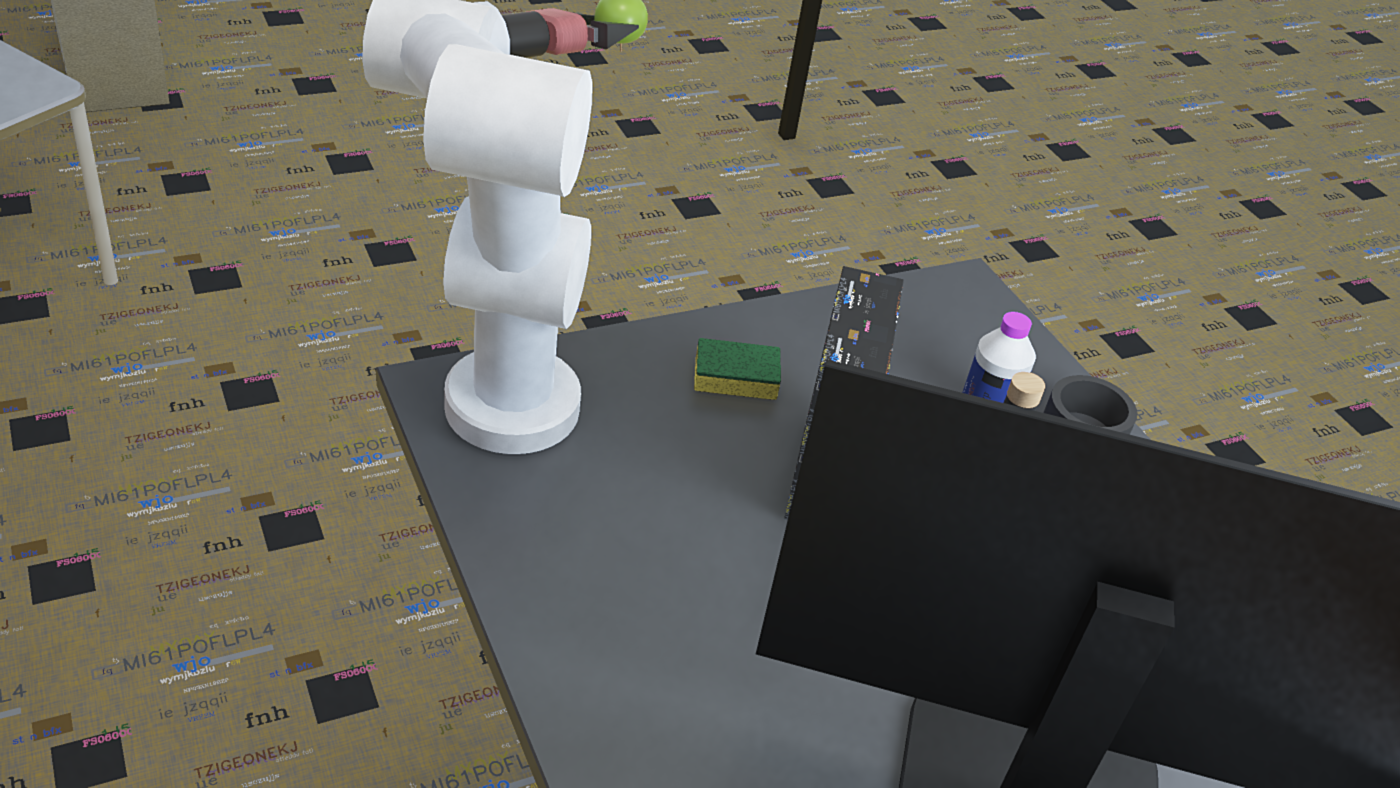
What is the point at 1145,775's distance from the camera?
3.953 ft

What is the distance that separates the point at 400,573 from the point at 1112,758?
60.04 inches

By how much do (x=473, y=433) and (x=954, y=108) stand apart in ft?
9.452

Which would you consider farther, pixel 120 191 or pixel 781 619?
pixel 120 191

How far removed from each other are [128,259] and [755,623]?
7.254 feet

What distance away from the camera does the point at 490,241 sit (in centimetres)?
125.8

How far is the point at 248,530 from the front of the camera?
8.140 feet

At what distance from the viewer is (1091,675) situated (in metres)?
1.024

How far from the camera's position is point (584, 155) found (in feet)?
11.646

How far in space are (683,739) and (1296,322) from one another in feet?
8.814

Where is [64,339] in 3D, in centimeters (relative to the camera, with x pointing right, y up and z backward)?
(-128.4, 11.0, -279.5)

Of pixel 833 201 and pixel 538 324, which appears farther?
pixel 833 201

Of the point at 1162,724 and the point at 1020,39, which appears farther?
the point at 1020,39

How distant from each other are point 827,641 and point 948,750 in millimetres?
181

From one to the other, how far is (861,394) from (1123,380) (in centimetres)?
234.0

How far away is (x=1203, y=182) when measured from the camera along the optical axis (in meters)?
3.839

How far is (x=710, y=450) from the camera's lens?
1459mm

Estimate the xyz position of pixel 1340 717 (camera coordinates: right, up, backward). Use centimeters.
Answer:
(47.6, -24.0, -102.8)

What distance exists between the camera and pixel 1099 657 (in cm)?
101.0

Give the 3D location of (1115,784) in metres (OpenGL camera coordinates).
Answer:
(0.359, -0.337, -1.194)

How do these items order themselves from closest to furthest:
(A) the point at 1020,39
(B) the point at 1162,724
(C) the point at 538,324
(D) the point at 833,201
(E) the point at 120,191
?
(B) the point at 1162,724 < (C) the point at 538,324 < (E) the point at 120,191 < (D) the point at 833,201 < (A) the point at 1020,39

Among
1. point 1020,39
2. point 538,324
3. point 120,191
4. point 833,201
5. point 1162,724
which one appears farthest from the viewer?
point 1020,39

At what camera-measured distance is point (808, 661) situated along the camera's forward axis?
1.131 meters
